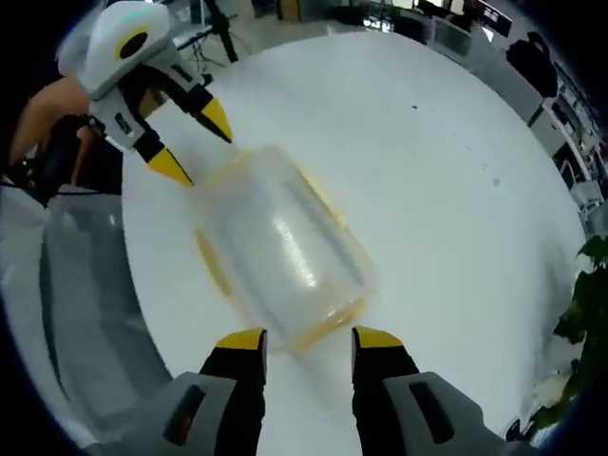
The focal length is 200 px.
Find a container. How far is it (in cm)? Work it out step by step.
Location: (280, 249)
Edge pixels: (219, 290), (335, 209)
Span in the image = sqrt((335 - 219)**2 + (290 - 209)**2) = 141 px
Actual span ~ 16.7 cm
Depth = focal length * actual span / span in the image = 200 * 16.7 / 141 = 23.7 cm
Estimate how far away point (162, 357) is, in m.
0.187
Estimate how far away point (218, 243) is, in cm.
23.3
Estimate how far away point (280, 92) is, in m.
0.325
